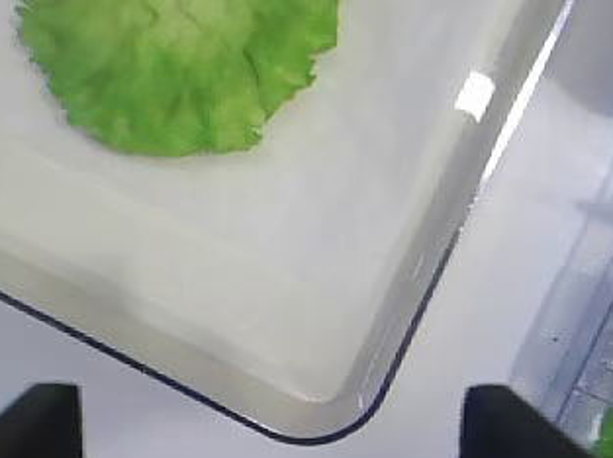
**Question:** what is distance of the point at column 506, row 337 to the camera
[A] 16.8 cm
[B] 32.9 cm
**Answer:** [B]

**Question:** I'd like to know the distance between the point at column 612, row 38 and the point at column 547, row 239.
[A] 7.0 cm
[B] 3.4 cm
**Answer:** [A]

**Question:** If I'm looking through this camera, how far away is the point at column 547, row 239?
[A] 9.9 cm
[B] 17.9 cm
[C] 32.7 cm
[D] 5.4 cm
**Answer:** [C]

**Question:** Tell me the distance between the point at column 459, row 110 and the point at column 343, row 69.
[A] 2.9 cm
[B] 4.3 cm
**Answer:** [B]

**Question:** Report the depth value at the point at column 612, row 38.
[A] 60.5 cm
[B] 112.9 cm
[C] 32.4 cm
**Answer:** [C]

